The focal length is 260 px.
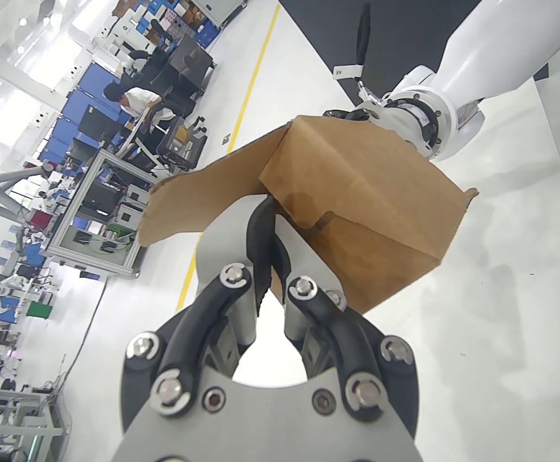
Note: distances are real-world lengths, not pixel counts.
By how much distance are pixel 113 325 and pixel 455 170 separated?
11.357ft

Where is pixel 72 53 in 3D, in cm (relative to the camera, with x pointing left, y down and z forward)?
(550.0, -470.5, 609.0)

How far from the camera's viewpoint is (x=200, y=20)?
20.215ft

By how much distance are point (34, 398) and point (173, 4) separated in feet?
28.62

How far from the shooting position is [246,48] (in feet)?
11.56

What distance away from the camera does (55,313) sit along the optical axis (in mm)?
5150

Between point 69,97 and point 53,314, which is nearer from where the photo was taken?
point 53,314

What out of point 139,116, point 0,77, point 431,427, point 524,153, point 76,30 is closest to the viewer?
point 431,427

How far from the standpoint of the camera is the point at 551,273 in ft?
0.97

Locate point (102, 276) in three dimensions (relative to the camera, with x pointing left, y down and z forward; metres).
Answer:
(2.734, 0.702, 3.832)

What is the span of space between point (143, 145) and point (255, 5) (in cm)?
343.5

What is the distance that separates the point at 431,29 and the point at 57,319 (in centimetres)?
680.3

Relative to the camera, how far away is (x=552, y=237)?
306 millimetres

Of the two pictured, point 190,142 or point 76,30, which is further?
point 76,30

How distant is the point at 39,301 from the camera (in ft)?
18.59

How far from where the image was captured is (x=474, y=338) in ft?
1.07

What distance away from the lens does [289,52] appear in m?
2.52
